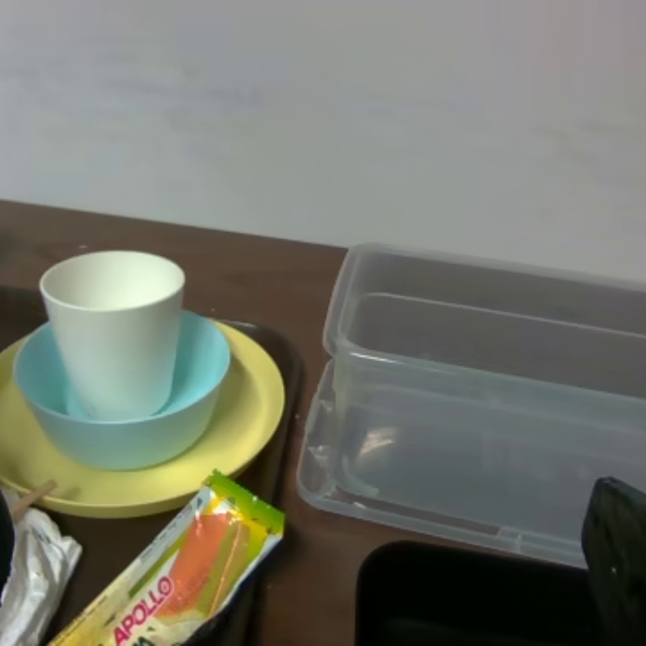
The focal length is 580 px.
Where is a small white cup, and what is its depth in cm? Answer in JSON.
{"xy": [113, 289], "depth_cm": 34.5}
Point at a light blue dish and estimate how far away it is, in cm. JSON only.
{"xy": [140, 442], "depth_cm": 30.2}
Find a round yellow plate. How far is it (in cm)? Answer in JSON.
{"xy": [101, 494], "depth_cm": 30.0}
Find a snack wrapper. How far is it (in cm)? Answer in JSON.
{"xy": [176, 585], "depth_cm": 24.8}
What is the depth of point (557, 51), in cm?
49.1
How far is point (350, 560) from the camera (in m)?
0.282
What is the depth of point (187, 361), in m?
0.356
